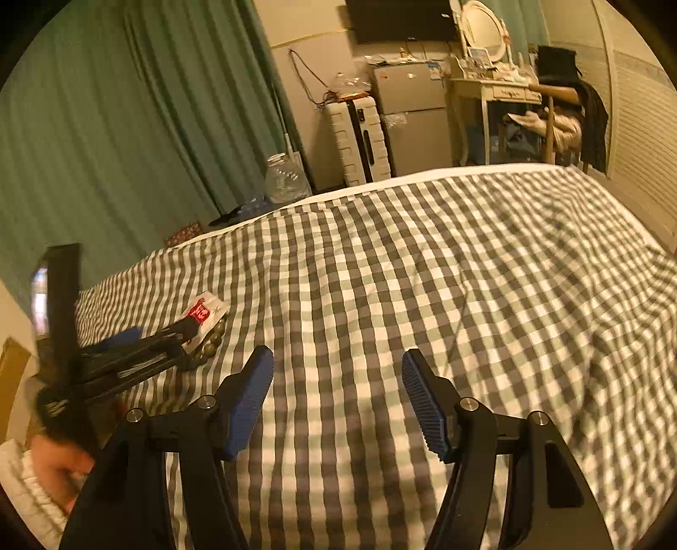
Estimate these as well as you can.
Question: Find the depth of point [371, 112].
1. 71.6 cm
2. 120.6 cm
Answer: 2

Question: What's the camera's distance to point [305, 344]?
1. 39.0 cm
2. 21.8 cm
3. 69.8 cm
Answer: 2

Question: Find the distance between point [345, 337] and the camera.
1. 21.3 cm
2. 12.0 cm
Answer: 1

Question: distance point [198, 135] and point [345, 337]
1. 1398.7 cm
2. 204.3 cm
3. 736.6 cm
4. 387.9 cm
Answer: 2

Question: Could you estimate how far point [440, 100] is from the camera?
1. 117.3 cm
2. 223.3 cm
Answer: 1

Question: Using depth, how far is point [371, 112] from point [440, 100]?
1. 67.6 cm
2. 44.0 cm
3. 18.6 cm
4. 28.6 cm
Answer: 2

Question: Along the viewing direction, how far away is point [198, 135]?
1. 152.3 cm
2. 588.8 cm
3. 239.0 cm
4. 375.2 cm
Answer: 1

